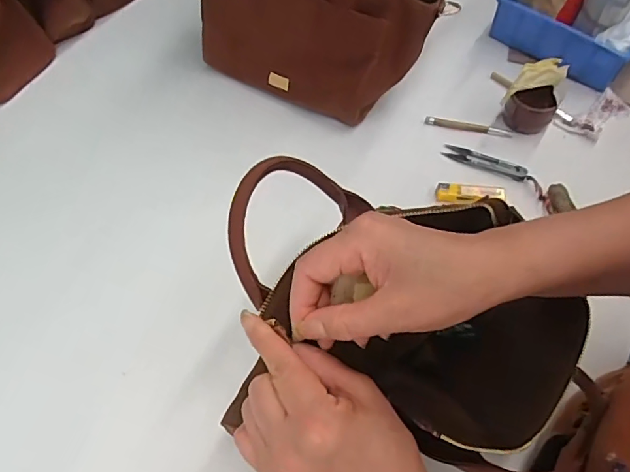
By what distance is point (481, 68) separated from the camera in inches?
27.48

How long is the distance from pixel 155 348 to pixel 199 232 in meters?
0.148

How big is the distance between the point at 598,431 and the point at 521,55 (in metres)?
0.575

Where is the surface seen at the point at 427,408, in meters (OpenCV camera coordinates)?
(0.072, 0.111, 0.310)

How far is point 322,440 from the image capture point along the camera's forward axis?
23.6cm

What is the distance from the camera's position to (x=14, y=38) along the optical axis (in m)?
0.634

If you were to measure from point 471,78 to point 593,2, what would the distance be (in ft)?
0.627

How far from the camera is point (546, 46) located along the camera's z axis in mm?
687

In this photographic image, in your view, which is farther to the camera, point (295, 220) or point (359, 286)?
point (295, 220)

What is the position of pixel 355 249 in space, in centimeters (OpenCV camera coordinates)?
(2.2, 0.8, 26.1)

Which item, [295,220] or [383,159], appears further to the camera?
[383,159]

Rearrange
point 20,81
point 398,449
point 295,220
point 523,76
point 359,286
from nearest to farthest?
point 398,449 → point 359,286 → point 295,220 → point 523,76 → point 20,81

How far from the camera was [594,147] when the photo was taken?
2.087 feet

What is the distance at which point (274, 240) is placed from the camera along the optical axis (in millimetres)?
526

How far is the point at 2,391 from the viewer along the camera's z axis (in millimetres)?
472

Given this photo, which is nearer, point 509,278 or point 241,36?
point 509,278

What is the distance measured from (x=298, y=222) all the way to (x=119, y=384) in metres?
0.238

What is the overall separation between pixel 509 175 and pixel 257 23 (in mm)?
354

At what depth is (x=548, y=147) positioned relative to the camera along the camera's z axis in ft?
2.081

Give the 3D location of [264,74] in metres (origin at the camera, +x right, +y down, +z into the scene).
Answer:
(-0.064, -0.207, 0.647)

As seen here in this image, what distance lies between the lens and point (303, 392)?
25.6cm

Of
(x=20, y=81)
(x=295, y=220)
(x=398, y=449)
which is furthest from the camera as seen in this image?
(x=20, y=81)

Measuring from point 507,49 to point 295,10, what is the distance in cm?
33.8
